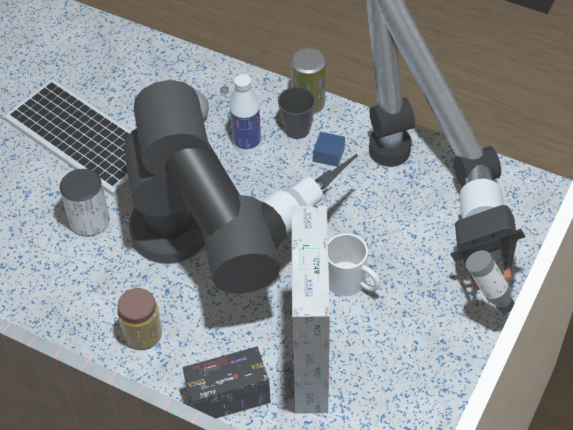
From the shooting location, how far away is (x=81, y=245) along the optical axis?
6.952 feet

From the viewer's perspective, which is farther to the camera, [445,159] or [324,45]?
[324,45]

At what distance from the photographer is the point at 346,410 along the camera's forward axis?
1.908 metres

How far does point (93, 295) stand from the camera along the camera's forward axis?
6.736ft

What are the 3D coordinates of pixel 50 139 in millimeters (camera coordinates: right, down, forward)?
(-452, -145, 2251)

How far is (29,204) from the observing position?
217.8 cm

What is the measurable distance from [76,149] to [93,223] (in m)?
0.201

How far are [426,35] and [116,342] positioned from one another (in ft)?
5.529

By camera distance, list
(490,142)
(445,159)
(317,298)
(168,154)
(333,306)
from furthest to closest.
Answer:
1. (490,142)
2. (445,159)
3. (333,306)
4. (168,154)
5. (317,298)

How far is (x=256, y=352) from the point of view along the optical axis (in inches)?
74.32

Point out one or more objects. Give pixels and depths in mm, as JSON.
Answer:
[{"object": "bottle", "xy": [490, 280], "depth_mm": 1866}, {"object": "can", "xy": [310, 74], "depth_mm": 2205}]

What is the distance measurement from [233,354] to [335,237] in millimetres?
281

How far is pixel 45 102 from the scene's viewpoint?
7.575 feet

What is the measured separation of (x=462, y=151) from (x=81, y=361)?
2.642 ft

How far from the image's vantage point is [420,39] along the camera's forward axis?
2.031 m

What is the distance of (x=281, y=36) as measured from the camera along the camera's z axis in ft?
11.015

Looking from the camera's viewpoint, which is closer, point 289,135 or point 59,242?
point 59,242

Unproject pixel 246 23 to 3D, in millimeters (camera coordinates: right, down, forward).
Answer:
(-117, -554, 3394)
